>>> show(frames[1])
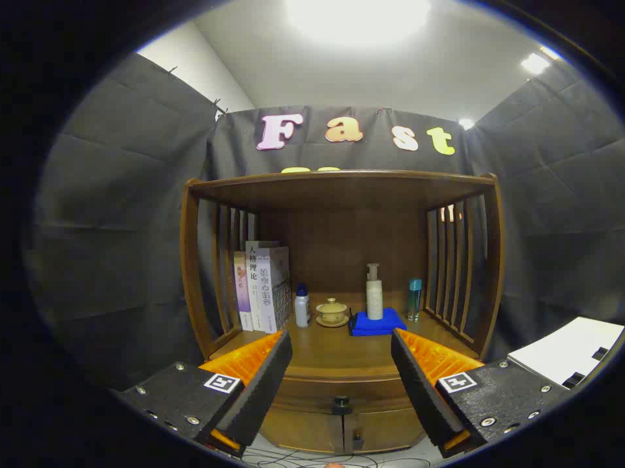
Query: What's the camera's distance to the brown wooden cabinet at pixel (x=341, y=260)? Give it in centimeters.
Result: 63.6 cm
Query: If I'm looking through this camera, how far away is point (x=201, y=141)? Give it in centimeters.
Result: 108.9 cm
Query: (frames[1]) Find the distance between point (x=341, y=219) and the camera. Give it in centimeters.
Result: 64.2 cm
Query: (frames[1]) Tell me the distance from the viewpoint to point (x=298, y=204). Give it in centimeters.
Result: 52.3 cm
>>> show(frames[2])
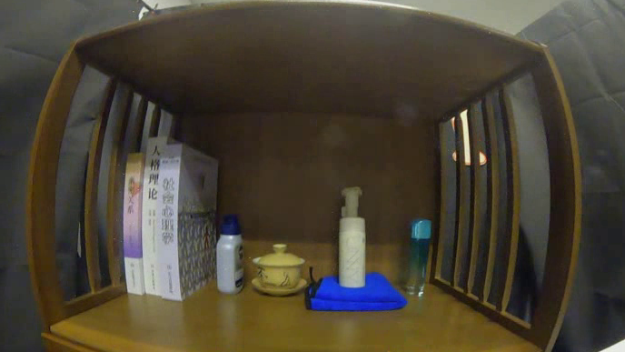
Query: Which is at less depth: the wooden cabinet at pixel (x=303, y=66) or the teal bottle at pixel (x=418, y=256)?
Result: the wooden cabinet
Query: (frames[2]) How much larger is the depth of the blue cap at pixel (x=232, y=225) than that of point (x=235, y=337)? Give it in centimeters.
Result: 16.9 cm
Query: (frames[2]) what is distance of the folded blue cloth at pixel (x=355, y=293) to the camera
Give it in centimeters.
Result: 37.9 cm
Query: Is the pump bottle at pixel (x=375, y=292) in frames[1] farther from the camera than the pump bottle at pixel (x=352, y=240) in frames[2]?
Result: yes
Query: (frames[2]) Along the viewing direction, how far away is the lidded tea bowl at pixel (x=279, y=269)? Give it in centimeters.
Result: 40.9 cm
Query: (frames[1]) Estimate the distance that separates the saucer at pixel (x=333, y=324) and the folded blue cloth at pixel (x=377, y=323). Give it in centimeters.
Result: 11.4 cm
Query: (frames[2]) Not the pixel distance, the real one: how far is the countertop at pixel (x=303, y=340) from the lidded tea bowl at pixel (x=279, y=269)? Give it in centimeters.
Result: 15.7 cm
